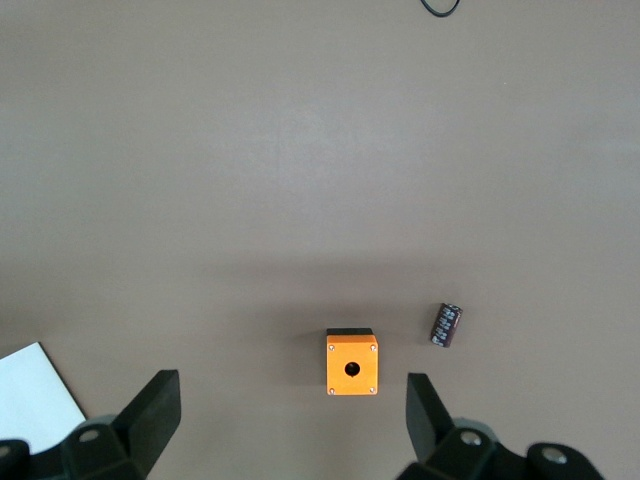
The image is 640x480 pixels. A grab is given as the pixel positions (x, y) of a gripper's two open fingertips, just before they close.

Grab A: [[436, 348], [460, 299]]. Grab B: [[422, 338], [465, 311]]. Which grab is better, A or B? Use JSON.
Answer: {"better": "A", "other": "slips"}

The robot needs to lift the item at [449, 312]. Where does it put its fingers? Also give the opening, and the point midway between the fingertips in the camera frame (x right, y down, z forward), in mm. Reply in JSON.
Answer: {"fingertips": [[430, 318], [458, 327]], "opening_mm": 46, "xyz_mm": [188, 126, 598]}

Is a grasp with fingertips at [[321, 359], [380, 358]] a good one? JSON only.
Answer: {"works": true}

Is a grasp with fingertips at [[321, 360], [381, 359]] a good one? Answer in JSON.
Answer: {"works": true}

